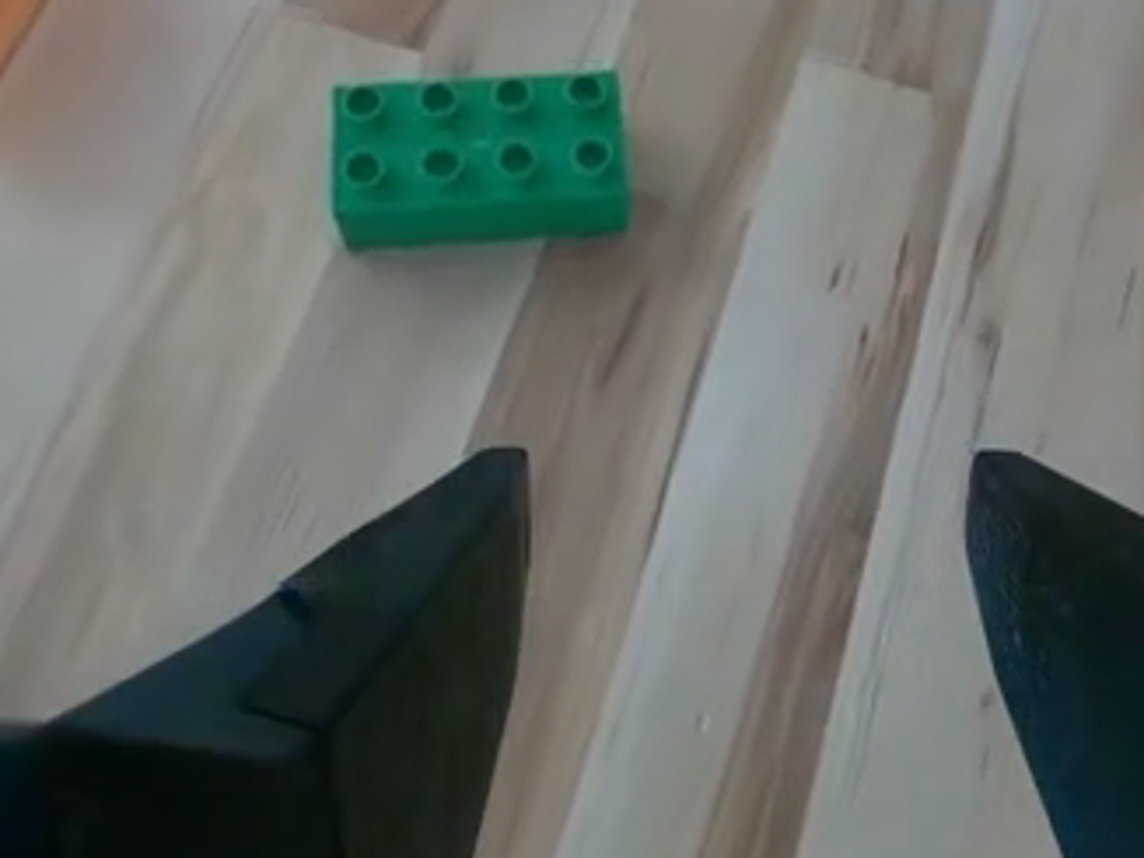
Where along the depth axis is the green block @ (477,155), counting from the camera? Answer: 24.8 cm.
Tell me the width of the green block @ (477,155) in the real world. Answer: 3.6 cm.
